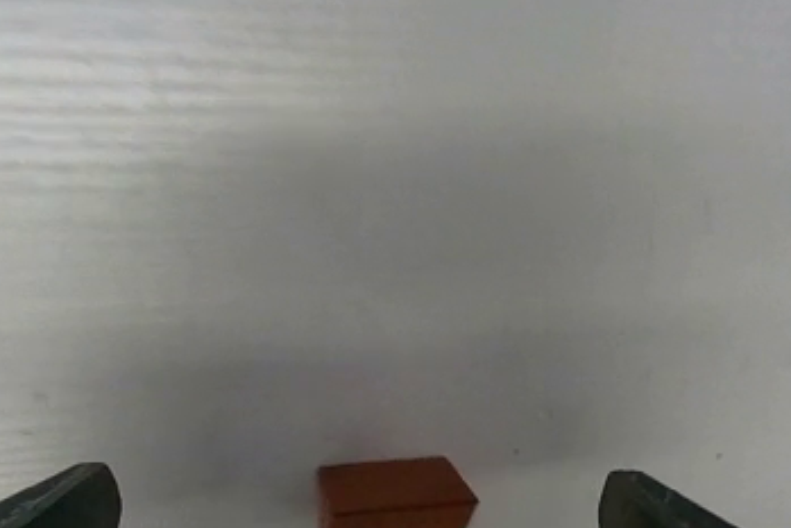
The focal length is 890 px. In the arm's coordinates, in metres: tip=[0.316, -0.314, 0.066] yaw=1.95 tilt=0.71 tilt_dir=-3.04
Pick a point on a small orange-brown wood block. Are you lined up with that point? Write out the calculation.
Small orange-brown wood block: at (390, 517)
Going straight down, the gripper lands at: (318, 425)
Offset right in the image ≈ 0.011 m
Offset up in the image ≈ -0.015 m
Image right, in the arm's axes = (cos(yaw), sin(yaw)) = (cos(1.95), sin(1.95)) = (-0.370, 0.929)
Image up, in the arm's axes = (-sin(yaw), cos(yaw)) = (-0.929, -0.370)
Move = offset right * image right + offset up * image up = 0.011 * (-0.370, 0.929) + (-0.015) * (-0.929, -0.370) = (0.010, 0.016) m
Target = tip + move = (0.316, -0.314) + (0.010, 0.016) = (0.326, -0.298) m
Distance to move = sqrt(0.010^2 + 0.016^2) = 0.019 m
Lined up (within 0.02 m)? 0.019 < 0.02, so yes
